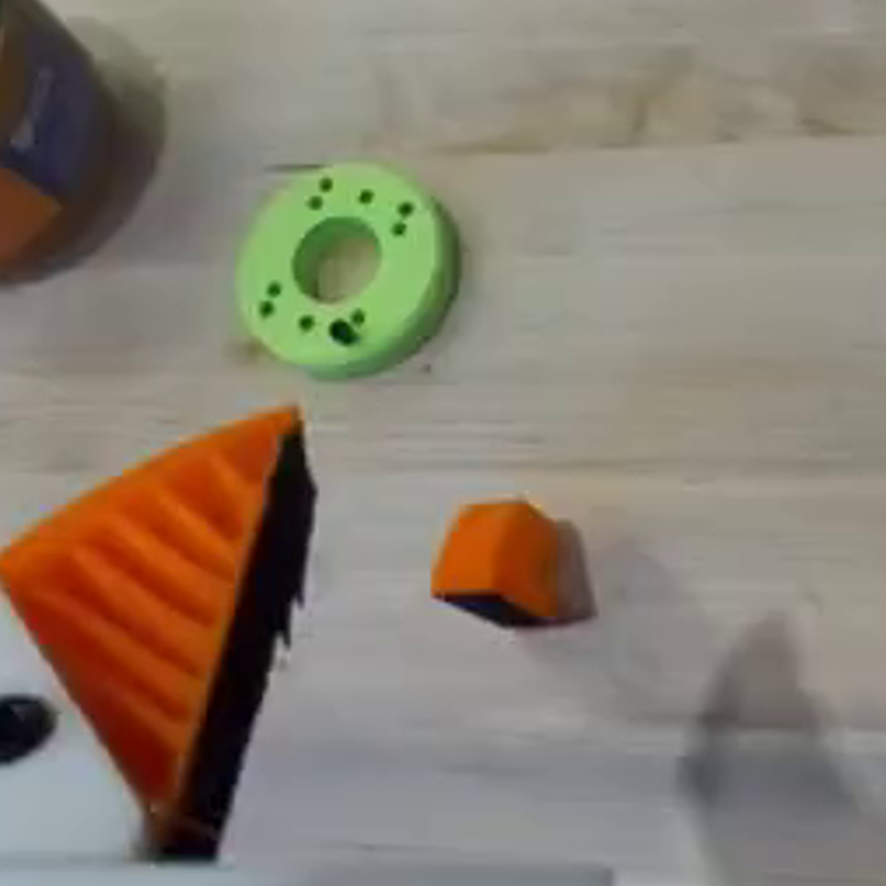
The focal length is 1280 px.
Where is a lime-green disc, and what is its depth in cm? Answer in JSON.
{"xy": [348, 201], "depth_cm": 52.0}
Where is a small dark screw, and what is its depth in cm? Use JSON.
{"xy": [5, 726], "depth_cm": 13.8}
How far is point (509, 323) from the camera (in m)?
0.509
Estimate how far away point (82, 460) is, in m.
0.534
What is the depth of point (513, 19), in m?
0.552
